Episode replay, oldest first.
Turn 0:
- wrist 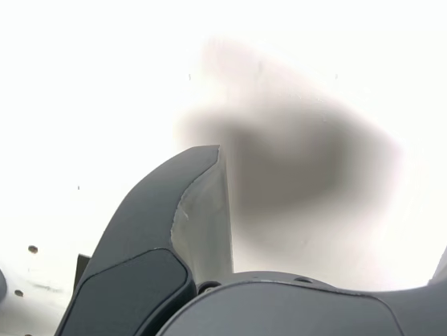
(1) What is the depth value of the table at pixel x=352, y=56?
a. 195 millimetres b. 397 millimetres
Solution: a
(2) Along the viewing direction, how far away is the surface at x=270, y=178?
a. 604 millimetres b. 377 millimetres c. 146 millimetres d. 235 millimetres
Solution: d
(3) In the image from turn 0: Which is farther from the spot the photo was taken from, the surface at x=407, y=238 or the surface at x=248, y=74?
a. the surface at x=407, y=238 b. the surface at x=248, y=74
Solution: a
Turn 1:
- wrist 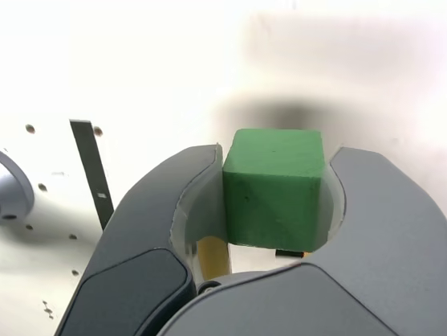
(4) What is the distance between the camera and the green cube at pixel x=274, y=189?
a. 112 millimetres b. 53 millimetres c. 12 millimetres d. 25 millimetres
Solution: a
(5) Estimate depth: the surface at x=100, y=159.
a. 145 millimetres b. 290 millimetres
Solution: b
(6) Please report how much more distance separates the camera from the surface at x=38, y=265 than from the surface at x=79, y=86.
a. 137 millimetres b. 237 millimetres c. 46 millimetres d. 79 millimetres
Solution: a
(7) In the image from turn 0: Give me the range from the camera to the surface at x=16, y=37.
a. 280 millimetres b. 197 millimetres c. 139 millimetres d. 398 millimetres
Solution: b
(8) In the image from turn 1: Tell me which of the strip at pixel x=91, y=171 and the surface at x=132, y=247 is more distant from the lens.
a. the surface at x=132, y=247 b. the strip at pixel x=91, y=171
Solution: b
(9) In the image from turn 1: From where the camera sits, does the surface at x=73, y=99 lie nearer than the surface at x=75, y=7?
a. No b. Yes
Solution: a
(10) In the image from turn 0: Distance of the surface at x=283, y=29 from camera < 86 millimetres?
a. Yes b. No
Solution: b
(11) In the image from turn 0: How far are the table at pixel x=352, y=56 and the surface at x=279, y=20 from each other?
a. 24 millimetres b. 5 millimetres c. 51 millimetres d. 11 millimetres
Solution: c
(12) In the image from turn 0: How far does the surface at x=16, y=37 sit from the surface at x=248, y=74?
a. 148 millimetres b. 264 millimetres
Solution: a
